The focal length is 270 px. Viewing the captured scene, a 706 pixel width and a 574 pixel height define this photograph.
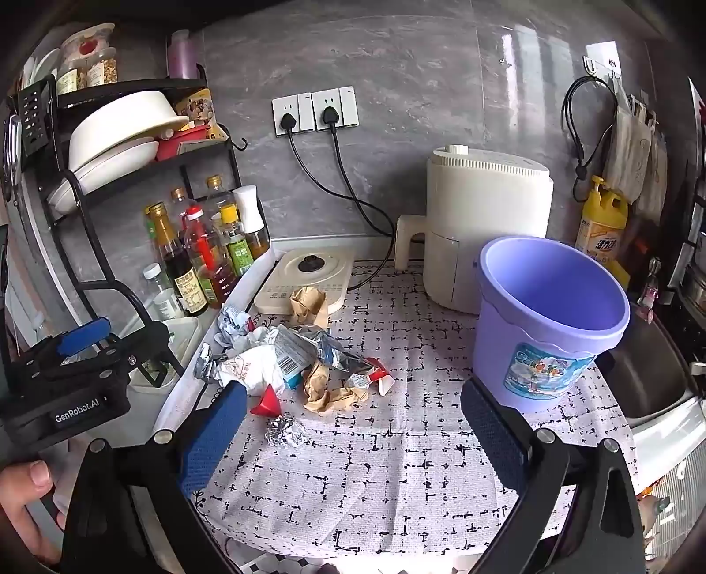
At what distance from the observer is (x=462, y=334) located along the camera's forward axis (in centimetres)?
40.9

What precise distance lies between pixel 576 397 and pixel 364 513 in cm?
32.3

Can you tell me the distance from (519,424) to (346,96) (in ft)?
1.876

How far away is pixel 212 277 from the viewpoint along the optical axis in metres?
0.486

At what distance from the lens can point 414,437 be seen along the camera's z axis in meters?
0.286

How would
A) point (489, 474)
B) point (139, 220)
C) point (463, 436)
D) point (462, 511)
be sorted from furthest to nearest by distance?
point (139, 220), point (463, 436), point (489, 474), point (462, 511)

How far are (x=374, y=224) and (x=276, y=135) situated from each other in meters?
0.302

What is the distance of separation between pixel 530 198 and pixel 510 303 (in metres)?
0.194

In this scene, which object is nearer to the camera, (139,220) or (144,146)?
(144,146)

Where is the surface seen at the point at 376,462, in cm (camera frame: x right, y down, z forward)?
(2.6, 17.8, 26.5)

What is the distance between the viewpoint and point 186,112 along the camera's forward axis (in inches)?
16.58

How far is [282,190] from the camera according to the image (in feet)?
1.879

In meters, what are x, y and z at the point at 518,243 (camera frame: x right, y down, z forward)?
(0.219, -0.080, 0.305)

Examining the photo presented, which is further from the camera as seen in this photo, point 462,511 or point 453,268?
point 453,268

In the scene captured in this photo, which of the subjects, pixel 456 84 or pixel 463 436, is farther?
pixel 456 84

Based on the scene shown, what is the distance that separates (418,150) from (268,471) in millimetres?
603

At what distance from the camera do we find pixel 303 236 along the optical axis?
642 millimetres

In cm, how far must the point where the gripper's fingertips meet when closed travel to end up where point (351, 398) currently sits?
19.2

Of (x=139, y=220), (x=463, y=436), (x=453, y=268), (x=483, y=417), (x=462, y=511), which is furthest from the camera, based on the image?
(x=139, y=220)

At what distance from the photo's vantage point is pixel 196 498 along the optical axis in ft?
0.730

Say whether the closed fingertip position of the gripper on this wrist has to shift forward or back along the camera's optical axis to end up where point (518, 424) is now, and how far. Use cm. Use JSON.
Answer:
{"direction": "back", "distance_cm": 5.7}

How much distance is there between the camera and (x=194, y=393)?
0.357 m

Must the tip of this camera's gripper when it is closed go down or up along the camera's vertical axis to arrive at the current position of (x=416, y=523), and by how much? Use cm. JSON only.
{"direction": "down", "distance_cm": 18.4}

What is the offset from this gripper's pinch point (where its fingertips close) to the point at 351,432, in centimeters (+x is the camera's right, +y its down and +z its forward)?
(-0.3, 11.9, 17.1)

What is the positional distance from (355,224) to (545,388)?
50.8cm

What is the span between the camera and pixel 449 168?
316 millimetres

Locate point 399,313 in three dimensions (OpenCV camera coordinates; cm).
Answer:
(8.0, 1.7, 46.6)
